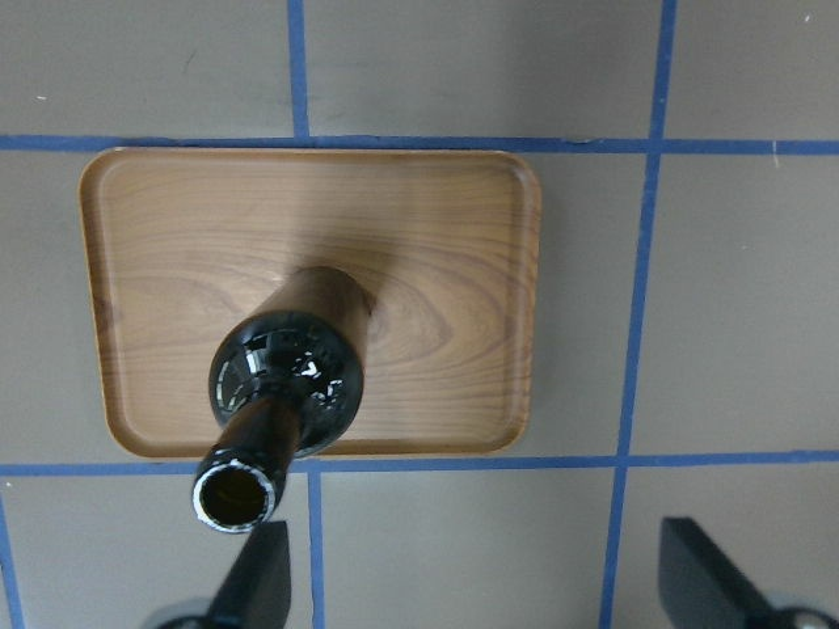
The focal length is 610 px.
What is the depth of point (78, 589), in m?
0.487
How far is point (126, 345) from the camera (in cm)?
43.6
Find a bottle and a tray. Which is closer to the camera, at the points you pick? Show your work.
Bottle: pixel (286, 370), depth ≈ 26.8 cm
Tray: pixel (197, 232), depth ≈ 41.9 cm
Comparison: 26.8 < 41.9
Closer: bottle
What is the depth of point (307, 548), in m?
0.488
